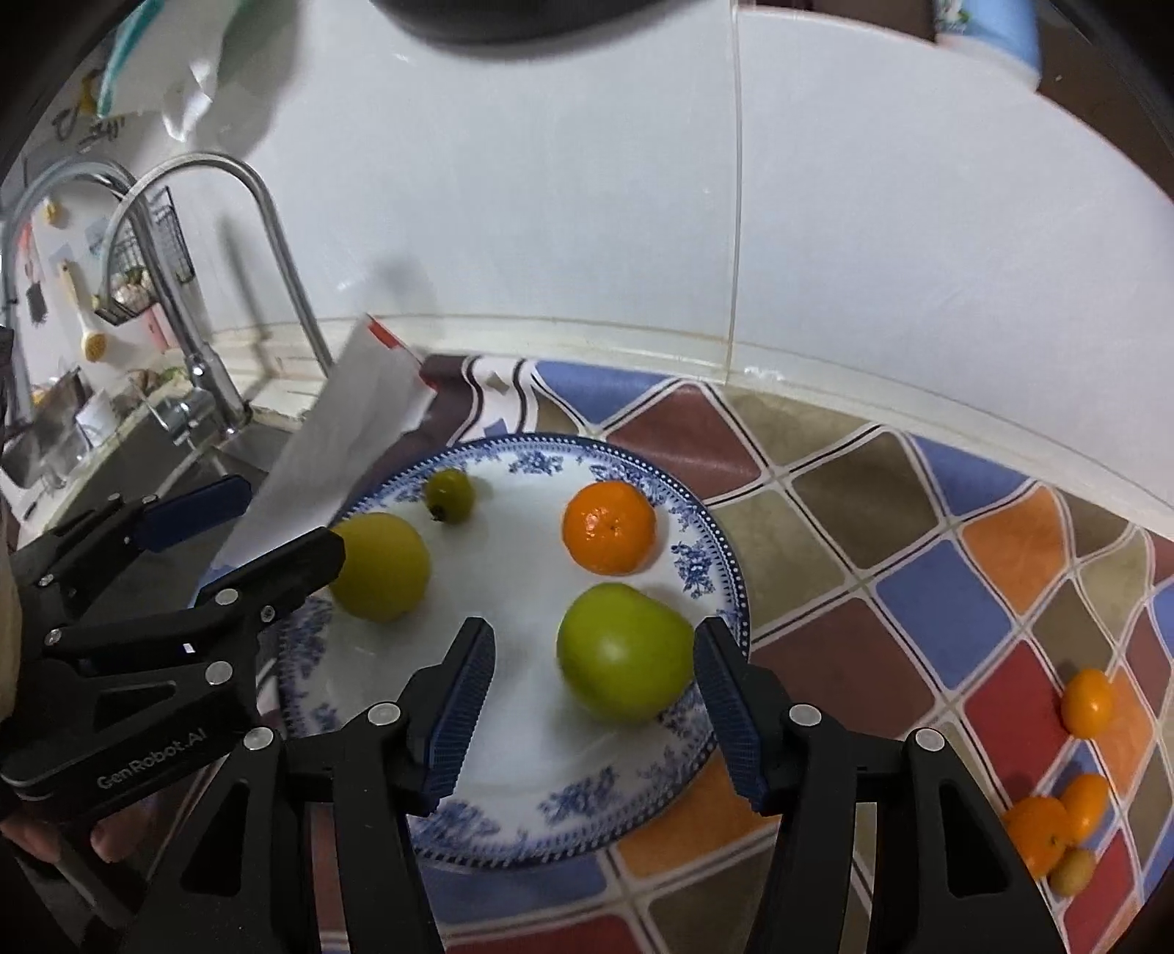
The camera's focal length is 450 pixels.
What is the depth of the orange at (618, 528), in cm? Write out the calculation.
Actual size ≈ 3.9 cm
Edge pixels: (562, 528), (654, 528)
Apparent size = 654 - 562 = 92 px
Distance = focal length × actual size / apparent size = 450 × 3.9 / 92 = 19.1 cm
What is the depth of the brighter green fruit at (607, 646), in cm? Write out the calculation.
Actual size ≈ 4.6 cm
Edge pixels: (562, 619), (682, 691)
Apparent size = √((682 - 562)² + (691 - 619)²) = 140 px
Distance = focal length × actual size / apparent size = 450 × 4.6 / 140 = 14.8 cm
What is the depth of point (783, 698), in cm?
8.1
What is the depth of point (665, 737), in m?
0.144
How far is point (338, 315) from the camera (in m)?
0.332
